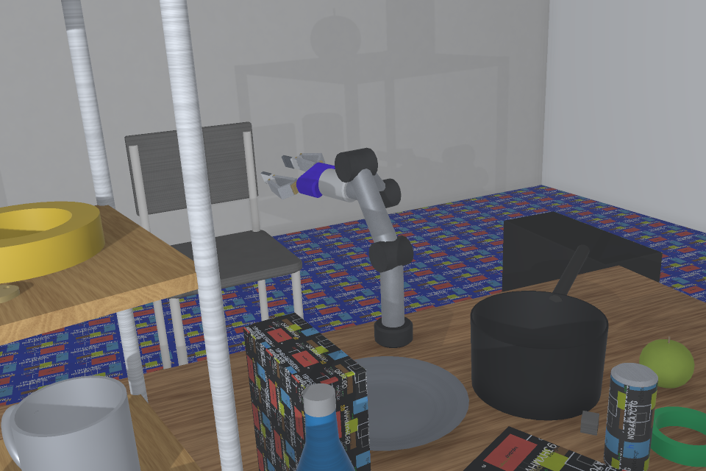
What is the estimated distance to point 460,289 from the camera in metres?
2.953

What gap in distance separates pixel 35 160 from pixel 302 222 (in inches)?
56.39

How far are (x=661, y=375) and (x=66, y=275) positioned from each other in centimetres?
86.0

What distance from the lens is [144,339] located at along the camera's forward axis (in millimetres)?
2635

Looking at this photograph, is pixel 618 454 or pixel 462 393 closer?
pixel 618 454

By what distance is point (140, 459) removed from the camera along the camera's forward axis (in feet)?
1.859

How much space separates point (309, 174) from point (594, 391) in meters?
0.667

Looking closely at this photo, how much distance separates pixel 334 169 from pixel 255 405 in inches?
23.66

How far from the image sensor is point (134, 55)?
10.549 ft

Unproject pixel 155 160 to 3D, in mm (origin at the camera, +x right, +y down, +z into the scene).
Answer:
(-648, -247, 2175)

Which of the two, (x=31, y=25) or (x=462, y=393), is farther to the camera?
(x=31, y=25)

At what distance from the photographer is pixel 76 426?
528 millimetres

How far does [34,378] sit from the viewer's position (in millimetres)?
2383

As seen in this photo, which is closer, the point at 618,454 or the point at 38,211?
the point at 38,211

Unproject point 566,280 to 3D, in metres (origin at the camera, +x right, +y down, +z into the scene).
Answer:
(0.357, 0.074, 1.107)

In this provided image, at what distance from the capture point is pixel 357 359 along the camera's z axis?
3.574 ft

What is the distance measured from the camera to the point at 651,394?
0.785 metres
